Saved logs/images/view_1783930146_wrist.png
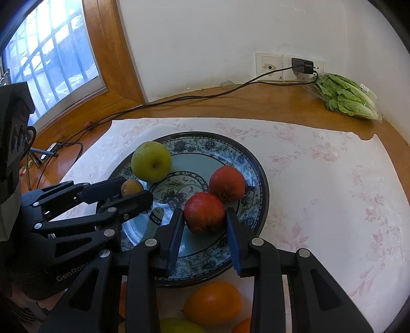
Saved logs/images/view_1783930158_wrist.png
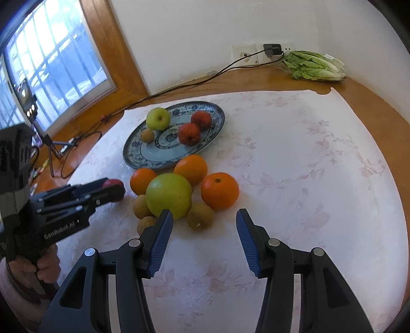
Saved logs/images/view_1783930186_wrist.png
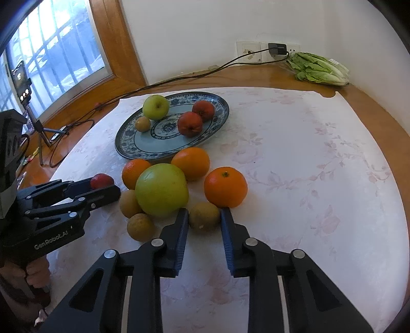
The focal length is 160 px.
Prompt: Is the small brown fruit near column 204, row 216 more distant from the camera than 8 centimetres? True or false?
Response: true

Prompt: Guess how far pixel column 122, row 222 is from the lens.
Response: 13.9 centimetres

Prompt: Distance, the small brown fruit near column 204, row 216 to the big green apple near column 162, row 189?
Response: 3.6 centimetres

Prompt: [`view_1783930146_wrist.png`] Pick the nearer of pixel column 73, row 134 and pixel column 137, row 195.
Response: pixel column 137, row 195

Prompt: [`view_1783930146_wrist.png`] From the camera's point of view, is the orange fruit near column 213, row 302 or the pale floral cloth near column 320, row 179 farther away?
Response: the pale floral cloth

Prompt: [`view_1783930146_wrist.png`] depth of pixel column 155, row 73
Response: 34.9 centimetres

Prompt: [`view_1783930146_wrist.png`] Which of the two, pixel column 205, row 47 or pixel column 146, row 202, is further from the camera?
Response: pixel column 205, row 47

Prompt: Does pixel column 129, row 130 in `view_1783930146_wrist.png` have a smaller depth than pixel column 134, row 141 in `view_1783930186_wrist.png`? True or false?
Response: false

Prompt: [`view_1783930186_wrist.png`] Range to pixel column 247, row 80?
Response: 34.2 centimetres

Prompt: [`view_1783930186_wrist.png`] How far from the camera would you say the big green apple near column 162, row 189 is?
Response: 11.1 centimetres

